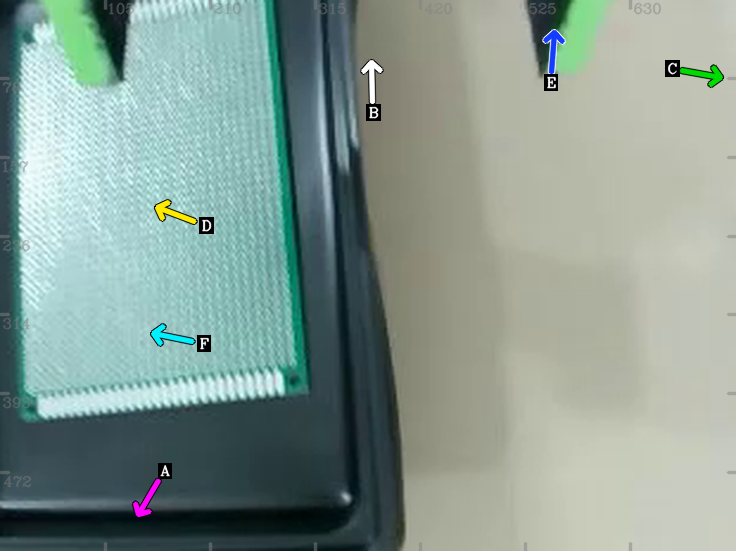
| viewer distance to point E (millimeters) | 134 |
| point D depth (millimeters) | 227 |
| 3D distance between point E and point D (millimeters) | 130 |
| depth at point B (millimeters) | 231 |
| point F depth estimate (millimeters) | 218 |
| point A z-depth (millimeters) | 203 |
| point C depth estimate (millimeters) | 219 |
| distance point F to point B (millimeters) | 94 |
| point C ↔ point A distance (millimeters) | 193 |
